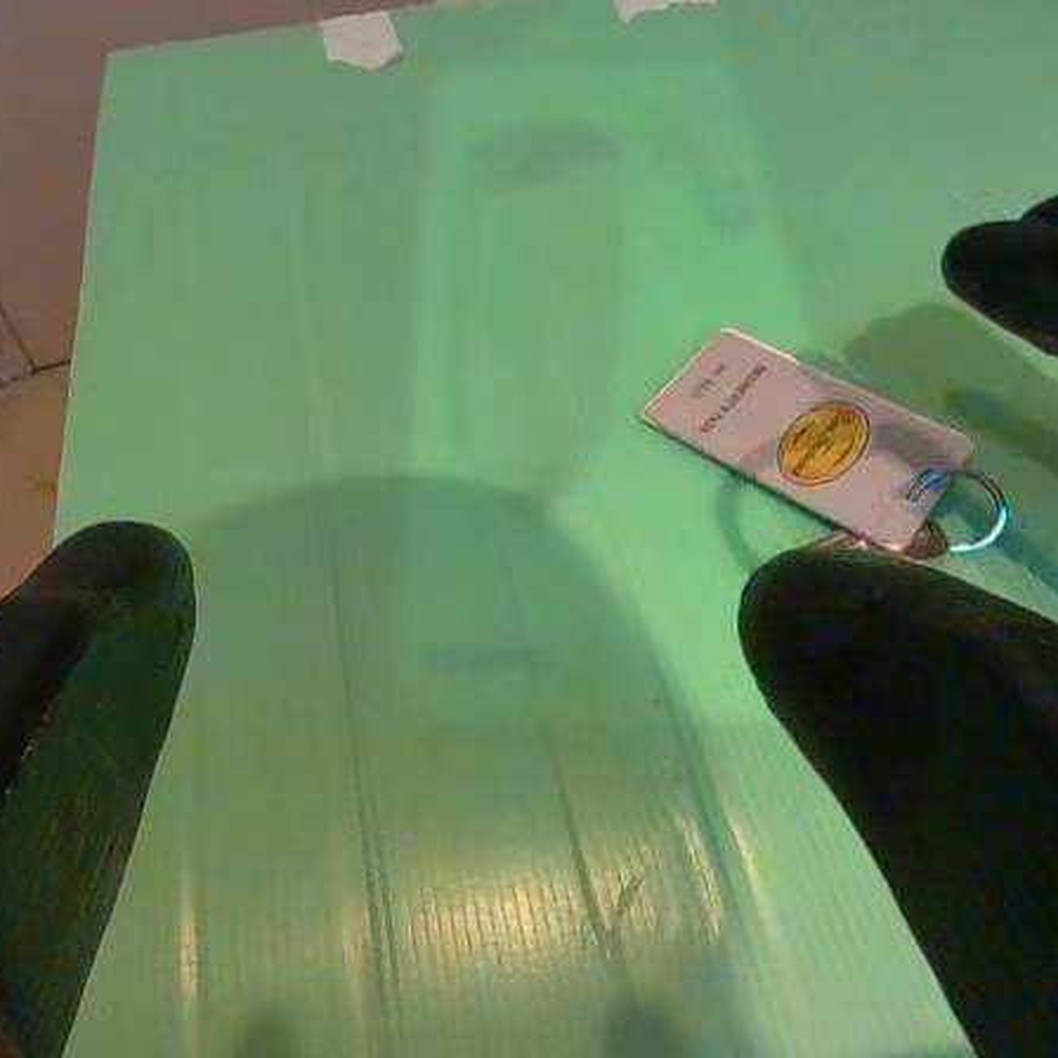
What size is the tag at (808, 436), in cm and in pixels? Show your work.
True span ≈ 8.0 cm
Edge pixels: (678, 374), (936, 497)
Apparent span = √((936 - 678)² + (497 - 374)²) = 286 px
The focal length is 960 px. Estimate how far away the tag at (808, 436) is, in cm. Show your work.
Depth = focal length × true span / apparent span = 960 × 8.0 / 286 = 26.9 cm
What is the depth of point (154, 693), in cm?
9.0
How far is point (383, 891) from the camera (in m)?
0.211
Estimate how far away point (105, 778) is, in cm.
7.6
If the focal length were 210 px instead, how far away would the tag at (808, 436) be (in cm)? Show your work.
Depth = focal length × true span / apparent span = 210 × 8.0 / 286 = 5.9 cm
